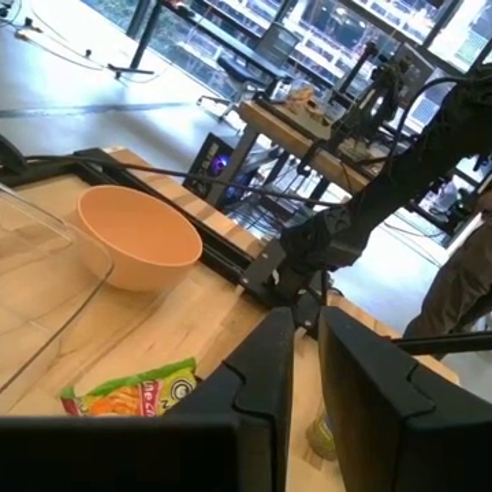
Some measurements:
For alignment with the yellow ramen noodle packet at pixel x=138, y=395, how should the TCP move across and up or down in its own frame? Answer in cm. The gripper should go 11.9 centimeters left and 17.9 centimeters down.
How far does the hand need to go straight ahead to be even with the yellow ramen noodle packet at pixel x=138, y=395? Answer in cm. Looks like 20.2 centimeters.
